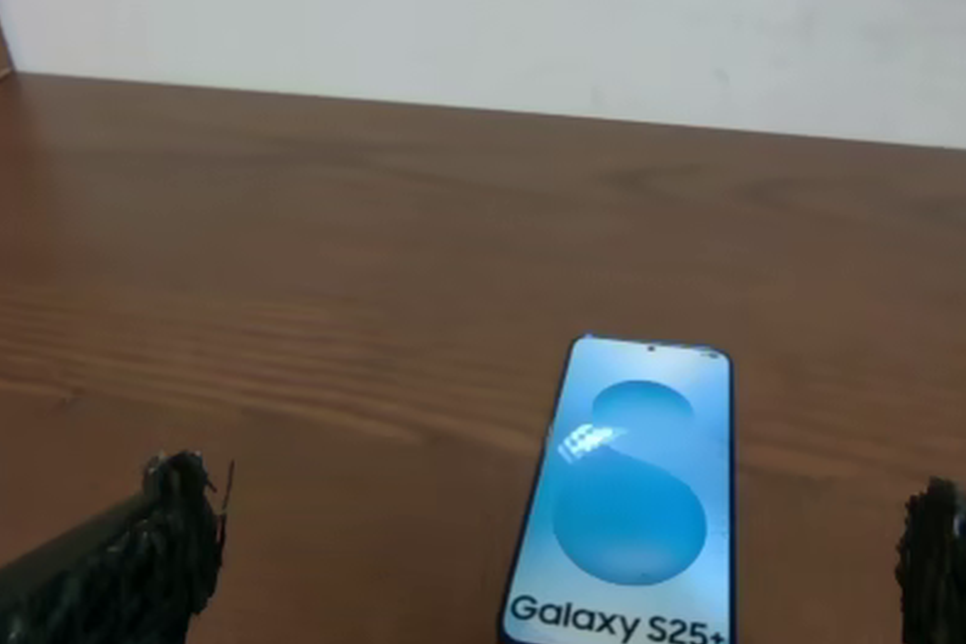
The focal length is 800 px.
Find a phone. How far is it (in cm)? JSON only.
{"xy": [620, 608], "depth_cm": 25.2}
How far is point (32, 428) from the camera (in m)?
0.32
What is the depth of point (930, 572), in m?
0.10
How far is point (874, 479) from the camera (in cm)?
31.2
